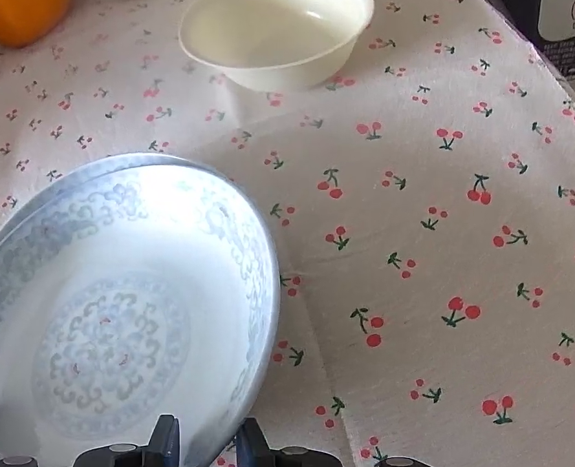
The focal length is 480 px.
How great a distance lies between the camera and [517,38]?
27.7 cm

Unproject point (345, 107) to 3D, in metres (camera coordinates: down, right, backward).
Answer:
(-0.073, 0.035, -0.273)

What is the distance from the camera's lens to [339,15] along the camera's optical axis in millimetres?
285

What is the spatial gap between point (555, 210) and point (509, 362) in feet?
0.273

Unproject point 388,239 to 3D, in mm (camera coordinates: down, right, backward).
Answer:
(2, 48, -227)

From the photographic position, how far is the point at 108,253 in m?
0.205

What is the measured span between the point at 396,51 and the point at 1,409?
0.298 metres

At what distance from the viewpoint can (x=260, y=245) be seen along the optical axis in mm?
159

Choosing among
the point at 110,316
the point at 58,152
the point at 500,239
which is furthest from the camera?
the point at 58,152

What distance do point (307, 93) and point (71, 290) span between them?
177 millimetres

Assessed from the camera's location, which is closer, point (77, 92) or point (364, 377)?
point (364, 377)

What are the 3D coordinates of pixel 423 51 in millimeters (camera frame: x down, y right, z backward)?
(-118, 89, -287)

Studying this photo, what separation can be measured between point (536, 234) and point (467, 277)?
0.045 m

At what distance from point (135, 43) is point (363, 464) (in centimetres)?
33.9

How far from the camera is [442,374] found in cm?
19.0

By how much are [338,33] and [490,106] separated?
103 millimetres

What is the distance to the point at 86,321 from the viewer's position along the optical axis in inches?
7.53

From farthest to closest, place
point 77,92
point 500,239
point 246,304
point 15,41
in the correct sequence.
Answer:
point 15,41
point 77,92
point 500,239
point 246,304

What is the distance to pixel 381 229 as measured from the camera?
0.230m

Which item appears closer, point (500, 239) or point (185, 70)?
point (500, 239)

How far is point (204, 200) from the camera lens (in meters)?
0.187

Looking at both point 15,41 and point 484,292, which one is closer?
point 484,292

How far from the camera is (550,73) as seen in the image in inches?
10.23
